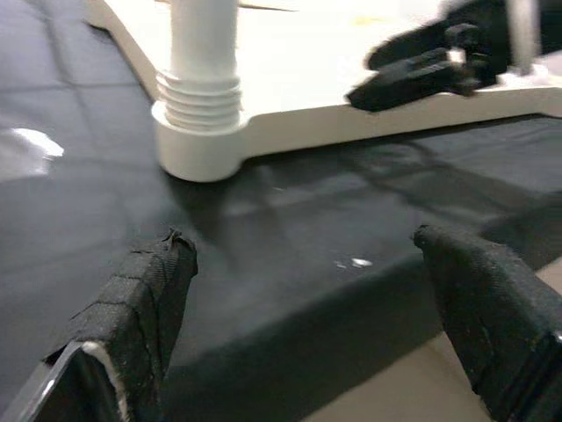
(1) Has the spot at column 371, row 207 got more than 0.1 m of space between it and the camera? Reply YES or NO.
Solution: YES
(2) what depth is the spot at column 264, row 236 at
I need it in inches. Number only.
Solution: 7.0
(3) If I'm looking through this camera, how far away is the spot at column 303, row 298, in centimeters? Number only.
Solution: 15.8
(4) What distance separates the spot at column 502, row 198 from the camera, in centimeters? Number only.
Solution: 25.2
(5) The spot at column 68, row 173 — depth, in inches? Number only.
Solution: 7.2
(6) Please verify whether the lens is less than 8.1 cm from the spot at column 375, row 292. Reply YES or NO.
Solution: NO
